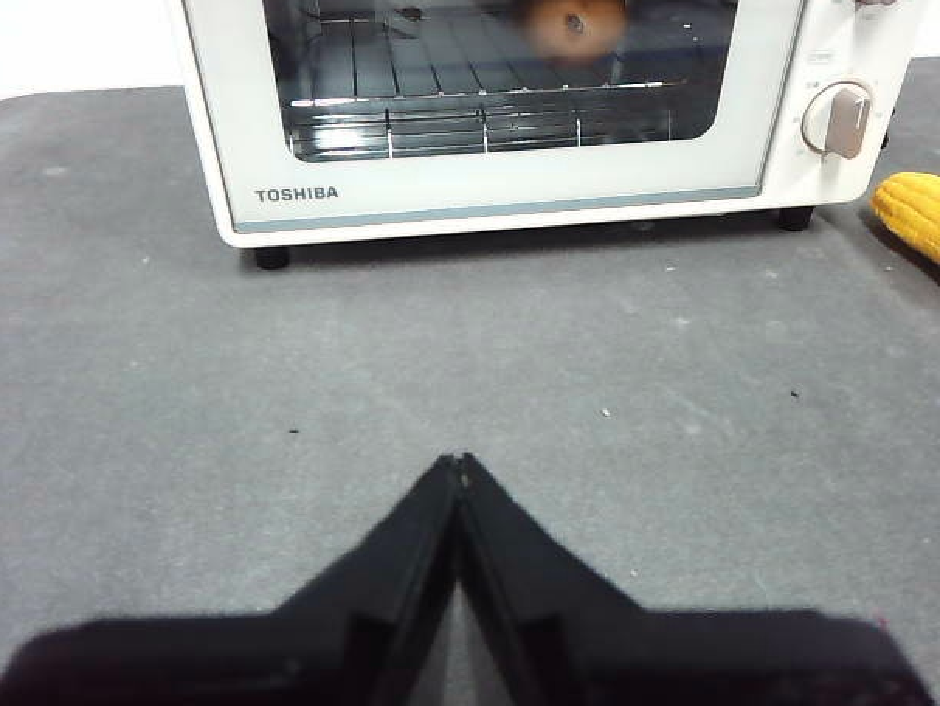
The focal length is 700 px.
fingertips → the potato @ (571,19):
0.284 m
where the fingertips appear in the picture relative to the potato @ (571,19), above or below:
below
